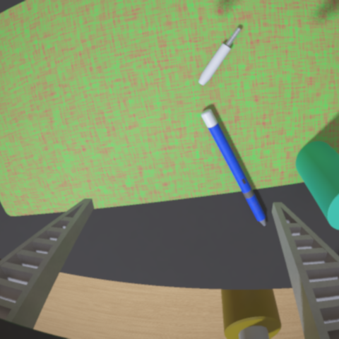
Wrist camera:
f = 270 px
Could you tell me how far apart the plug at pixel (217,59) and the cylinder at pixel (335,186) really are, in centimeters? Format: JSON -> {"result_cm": 13.1}
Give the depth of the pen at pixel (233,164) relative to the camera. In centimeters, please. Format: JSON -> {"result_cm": 23.8}
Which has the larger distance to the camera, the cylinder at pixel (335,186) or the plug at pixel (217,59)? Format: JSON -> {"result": "plug"}
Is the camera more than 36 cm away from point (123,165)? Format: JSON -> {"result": false}
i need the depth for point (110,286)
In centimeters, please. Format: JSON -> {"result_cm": 163.9}
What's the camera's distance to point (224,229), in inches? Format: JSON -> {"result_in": 11.2}
